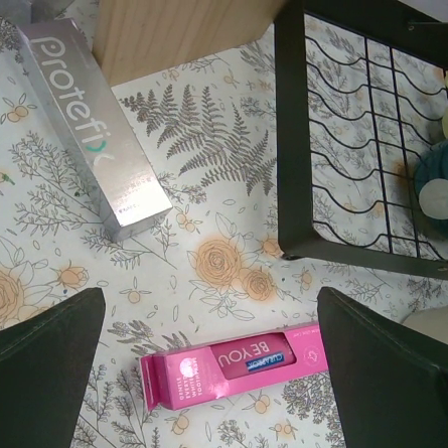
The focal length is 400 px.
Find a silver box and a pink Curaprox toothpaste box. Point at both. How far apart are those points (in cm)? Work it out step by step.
Silver box: at (84, 110), depth ≈ 28.5 cm
Pink Curaprox toothpaste box: at (182, 378), depth ≈ 26.6 cm
Gap in the image plane ≈ 20.1 cm
Depth gap = 28.5 − 26.6 = 1.9 cm
Straight-line distance = √(gap in the image plane² + depth gap²) = √(20.1² + 1.9²) = 20.2 cm
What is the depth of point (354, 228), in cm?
40.1
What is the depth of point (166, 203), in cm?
29.0
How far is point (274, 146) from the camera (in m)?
0.392
